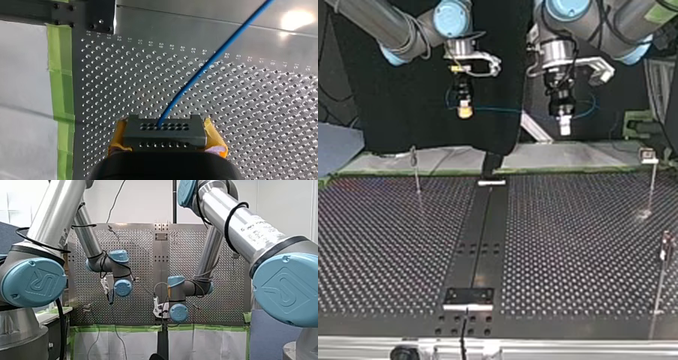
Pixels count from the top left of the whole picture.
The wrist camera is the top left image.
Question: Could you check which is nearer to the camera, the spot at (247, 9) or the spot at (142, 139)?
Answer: the spot at (142, 139)

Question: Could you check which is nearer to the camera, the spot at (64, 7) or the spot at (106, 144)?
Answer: the spot at (64, 7)

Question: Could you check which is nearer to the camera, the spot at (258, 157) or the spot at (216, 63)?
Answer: the spot at (216, 63)

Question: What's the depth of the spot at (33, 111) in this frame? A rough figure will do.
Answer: 0.52 metres

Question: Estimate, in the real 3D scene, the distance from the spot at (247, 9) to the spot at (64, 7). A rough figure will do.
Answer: 0.32 metres

